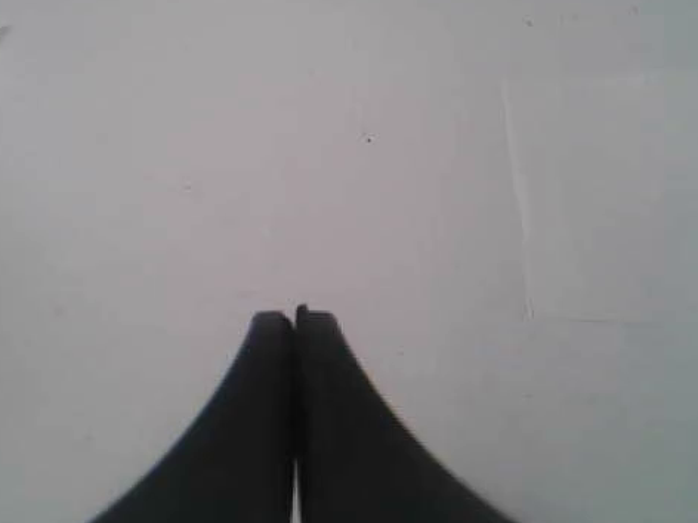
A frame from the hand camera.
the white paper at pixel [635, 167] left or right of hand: right
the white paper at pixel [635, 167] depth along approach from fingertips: 19.0 centimeters
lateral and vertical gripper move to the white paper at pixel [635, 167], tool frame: 14.7 centimeters to the right; 3.6 centimeters down
